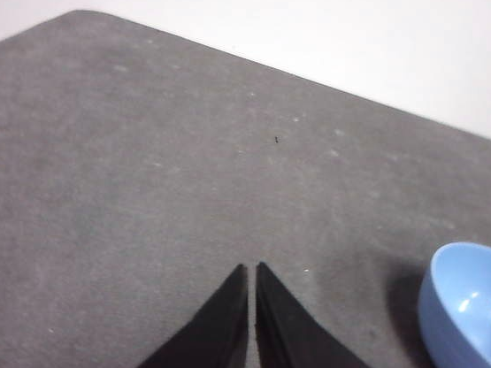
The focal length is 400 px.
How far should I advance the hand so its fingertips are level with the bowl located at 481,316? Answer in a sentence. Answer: The forward offset of the bowl located at 481,316 from the gripper's fingertips along the gripper's axis is 5.7 inches.
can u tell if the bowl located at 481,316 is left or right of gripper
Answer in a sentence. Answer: In the photo, the bowl located at 481,316 is found to the right of the gripper.
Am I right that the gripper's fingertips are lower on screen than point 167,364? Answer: No.
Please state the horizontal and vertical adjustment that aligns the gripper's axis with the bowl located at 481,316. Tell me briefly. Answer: Move 6.8 inches right and 5.3 inches down.
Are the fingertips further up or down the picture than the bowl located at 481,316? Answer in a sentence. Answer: The fingertips are further up in the picture.
